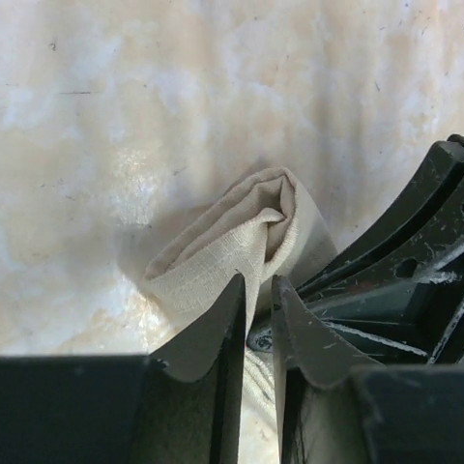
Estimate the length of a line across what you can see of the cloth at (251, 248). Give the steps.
Physical size ≈ 8.3 cm
Endpoints: (169, 317), (312, 198)
Size in pixels = √((312 - 169)² + (317 - 198)²) = 186 px
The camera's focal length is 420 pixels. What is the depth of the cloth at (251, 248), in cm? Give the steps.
Depth = focal length · physical size / size in pixels = 420 · 8.3 / 186 = 18.7 cm
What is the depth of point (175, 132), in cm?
17.3
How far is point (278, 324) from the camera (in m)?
0.103
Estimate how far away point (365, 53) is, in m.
0.240
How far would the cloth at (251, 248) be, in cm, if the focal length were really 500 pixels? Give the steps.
Depth = focal length · physical size / size in pixels = 500 · 8.3 / 186 = 22.3 cm
